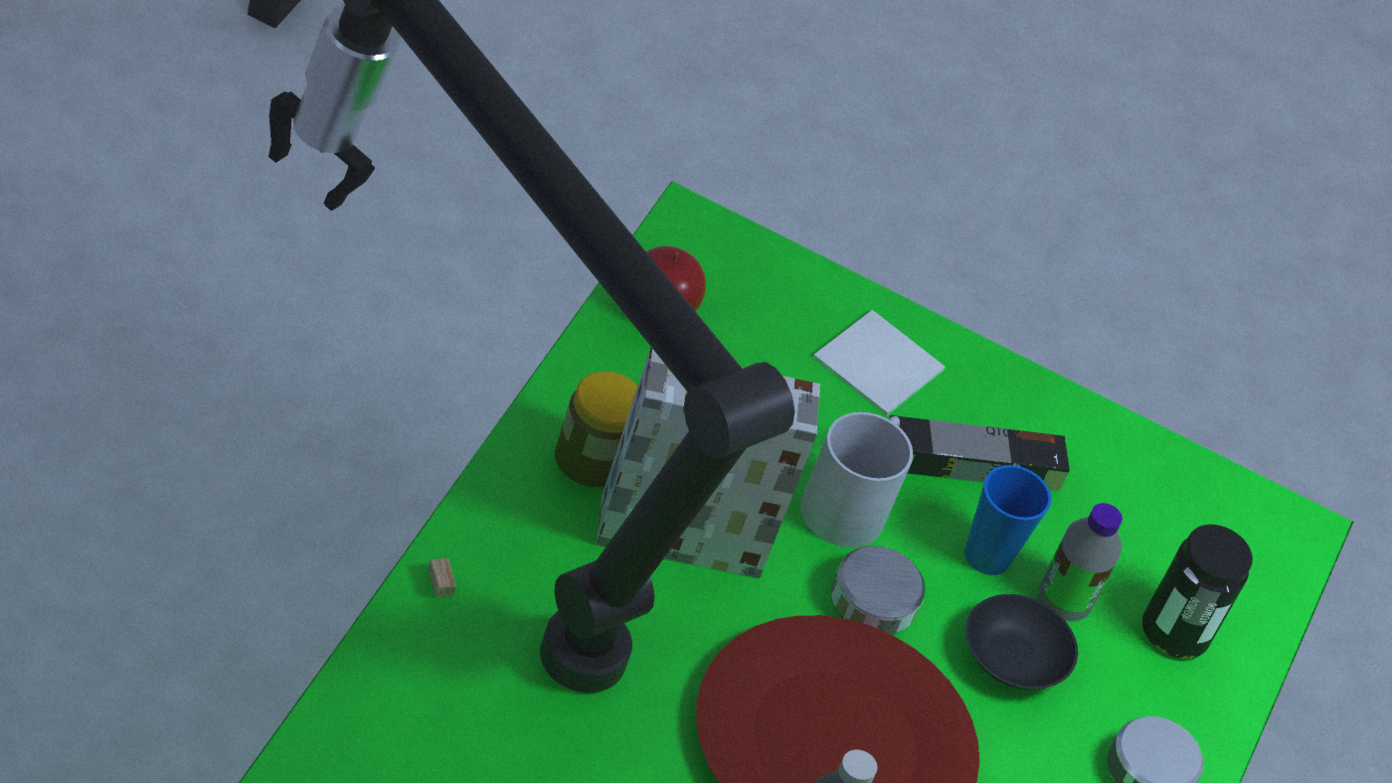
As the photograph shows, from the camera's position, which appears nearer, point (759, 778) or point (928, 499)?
point (759, 778)

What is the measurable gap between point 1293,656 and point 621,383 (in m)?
0.707

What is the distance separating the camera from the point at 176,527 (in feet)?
13.734

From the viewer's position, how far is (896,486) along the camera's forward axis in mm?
3180

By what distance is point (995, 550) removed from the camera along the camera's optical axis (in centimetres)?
321.4

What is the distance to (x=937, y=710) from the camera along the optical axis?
122.41 inches

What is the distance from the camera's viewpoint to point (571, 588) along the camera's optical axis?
2.974 meters

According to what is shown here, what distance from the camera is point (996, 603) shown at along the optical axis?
3.197 m

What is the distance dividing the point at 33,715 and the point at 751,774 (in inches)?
49.38

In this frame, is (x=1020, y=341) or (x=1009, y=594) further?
(x=1020, y=341)

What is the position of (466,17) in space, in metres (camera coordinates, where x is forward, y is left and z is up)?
(4.912, 0.334, 0.545)

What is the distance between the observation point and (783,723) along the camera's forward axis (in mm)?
3069

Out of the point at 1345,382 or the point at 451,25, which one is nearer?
the point at 451,25

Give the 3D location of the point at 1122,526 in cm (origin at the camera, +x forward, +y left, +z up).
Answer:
(332.9, -42.0, -13.3)

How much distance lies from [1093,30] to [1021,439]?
6.580ft

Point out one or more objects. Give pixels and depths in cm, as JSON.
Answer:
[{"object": "box", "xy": [982, 450], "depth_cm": 330.5}, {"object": "cup", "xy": [1005, 518], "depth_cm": 317.2}]

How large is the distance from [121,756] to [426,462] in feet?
2.010

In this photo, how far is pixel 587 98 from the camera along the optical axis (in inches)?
191.22
